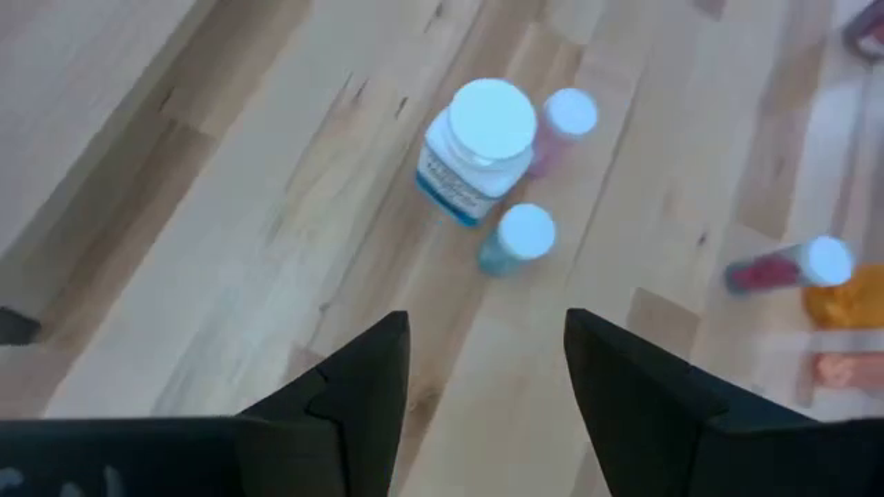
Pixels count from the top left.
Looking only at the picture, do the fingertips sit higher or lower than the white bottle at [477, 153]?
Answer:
The fingertips are lower in the picture.
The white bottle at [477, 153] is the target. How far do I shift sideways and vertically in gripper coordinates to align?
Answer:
The gripper should go 0.003 m right and 0.030 m up.
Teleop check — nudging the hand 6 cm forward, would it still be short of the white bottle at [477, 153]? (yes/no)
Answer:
Yes
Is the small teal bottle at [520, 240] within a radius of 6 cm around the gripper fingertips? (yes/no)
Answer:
No
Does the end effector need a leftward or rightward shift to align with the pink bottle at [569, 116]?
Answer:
Hmm, right.
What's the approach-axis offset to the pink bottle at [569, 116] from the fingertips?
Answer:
About 0.140 m.
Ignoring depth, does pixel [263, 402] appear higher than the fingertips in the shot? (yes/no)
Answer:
No.
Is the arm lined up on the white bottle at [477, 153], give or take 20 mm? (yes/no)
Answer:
No
